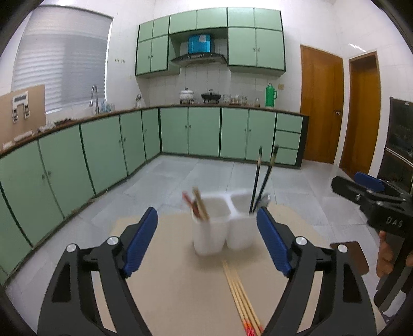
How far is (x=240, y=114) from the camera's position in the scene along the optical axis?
1.939 m

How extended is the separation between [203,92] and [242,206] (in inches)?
99.40

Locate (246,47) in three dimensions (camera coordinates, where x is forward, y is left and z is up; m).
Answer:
(1.620, -0.515, 1.630)

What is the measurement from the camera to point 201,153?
231.3cm

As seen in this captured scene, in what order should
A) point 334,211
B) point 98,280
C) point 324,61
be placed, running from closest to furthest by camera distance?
point 98,280, point 334,211, point 324,61

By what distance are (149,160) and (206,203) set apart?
82.85 inches

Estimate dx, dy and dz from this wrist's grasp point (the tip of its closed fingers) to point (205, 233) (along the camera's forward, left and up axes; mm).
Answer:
(141, 3, -80)

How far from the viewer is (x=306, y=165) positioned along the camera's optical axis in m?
2.157

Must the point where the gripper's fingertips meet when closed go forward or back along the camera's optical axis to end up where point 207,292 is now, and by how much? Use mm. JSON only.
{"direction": "forward", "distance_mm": 100}

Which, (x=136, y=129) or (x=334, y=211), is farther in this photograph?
(x=136, y=129)

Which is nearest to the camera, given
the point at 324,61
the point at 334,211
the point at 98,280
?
the point at 98,280

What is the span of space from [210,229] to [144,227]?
19.0cm

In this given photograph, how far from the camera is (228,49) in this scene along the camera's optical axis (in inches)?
66.32

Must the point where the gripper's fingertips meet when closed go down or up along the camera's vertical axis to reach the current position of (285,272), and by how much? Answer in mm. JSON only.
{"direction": "down", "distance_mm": 18}

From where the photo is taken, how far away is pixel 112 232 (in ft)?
1.153

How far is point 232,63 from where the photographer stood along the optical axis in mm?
1767

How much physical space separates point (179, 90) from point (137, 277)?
281.8 cm

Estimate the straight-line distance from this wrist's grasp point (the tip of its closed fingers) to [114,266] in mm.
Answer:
88

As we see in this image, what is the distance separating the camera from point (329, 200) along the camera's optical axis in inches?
51.19

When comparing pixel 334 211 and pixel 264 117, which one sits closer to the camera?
pixel 334 211

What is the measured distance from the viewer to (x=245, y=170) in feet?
6.423

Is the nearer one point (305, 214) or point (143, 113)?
point (305, 214)

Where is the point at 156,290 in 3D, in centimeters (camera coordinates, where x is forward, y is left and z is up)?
(22.5, 9.9, -23.0)

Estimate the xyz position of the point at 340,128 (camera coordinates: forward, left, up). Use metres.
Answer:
(2.025, -2.346, 0.733)

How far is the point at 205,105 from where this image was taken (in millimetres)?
2009

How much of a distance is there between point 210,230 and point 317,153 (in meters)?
2.868

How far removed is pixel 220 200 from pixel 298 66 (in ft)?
8.936
